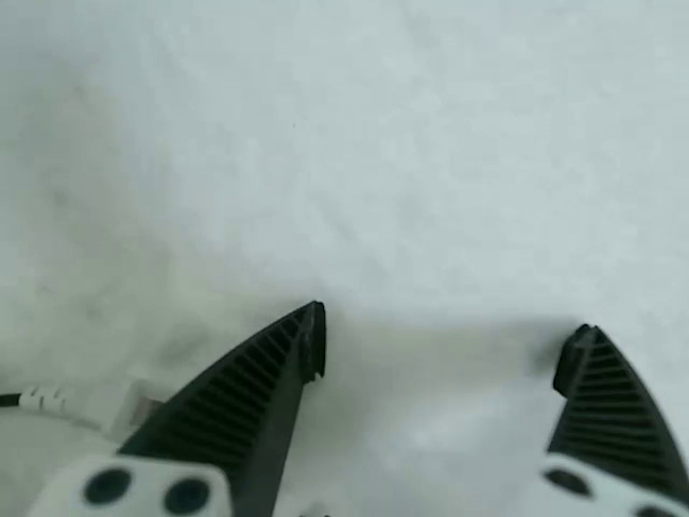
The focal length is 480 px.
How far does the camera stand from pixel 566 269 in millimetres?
118

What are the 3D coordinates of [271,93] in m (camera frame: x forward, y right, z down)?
(0.115, -0.019, -0.039)

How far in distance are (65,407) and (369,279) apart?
0.083 m

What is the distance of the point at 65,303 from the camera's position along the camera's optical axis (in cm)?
12.9

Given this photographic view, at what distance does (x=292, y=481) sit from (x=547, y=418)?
0.071 meters

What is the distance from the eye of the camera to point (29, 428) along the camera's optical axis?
0.137 metres

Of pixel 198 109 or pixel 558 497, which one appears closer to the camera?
pixel 558 497

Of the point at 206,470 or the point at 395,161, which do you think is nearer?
the point at 206,470

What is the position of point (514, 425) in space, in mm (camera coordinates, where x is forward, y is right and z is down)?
(127, 42, 44)

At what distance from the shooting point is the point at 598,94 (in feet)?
0.360

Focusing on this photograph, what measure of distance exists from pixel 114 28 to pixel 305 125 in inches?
1.99

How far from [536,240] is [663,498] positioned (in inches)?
2.37

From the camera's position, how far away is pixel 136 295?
127 mm

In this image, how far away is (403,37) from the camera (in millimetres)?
111

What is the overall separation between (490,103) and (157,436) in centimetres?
9.7

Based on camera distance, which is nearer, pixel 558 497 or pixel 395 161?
pixel 558 497

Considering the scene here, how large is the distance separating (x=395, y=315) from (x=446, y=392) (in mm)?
25

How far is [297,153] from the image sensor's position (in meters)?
0.118

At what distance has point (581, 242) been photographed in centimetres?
11.6

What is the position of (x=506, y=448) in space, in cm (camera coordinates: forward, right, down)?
(12.9, 4.1, 5.0)

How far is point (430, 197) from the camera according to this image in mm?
117
